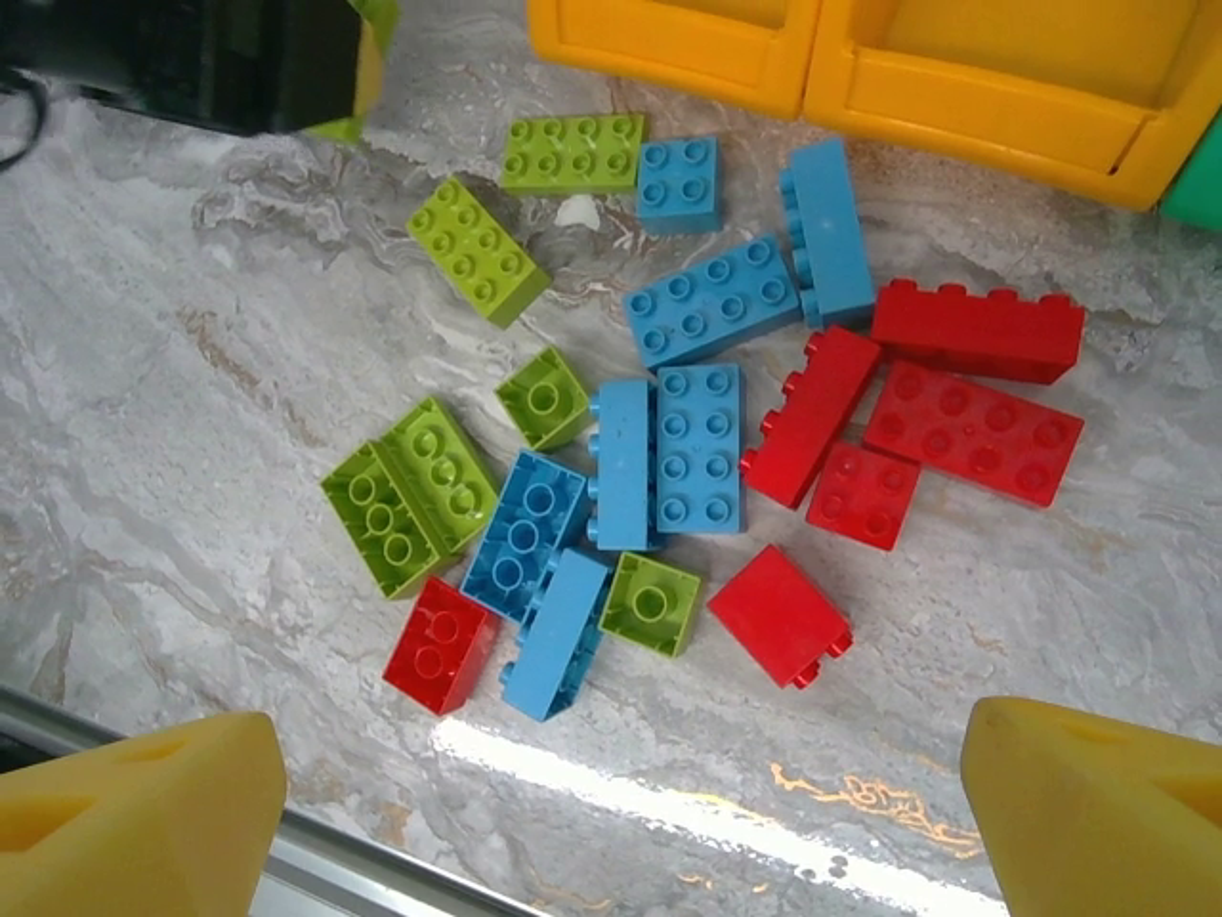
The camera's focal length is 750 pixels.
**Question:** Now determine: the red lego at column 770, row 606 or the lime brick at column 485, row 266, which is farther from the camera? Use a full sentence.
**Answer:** Of the red lego at column 770, row 606 and the lime brick at column 485, row 266, the more remote from the camera is the lime brick.

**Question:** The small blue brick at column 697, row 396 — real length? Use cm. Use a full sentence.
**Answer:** The longest visible dimension of the small blue brick at column 697, row 396 is 6.2 cm.

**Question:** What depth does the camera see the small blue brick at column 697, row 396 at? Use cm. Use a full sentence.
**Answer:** The small blue brick at column 697, row 396 lies at roughly 28.4 cm from the camera.

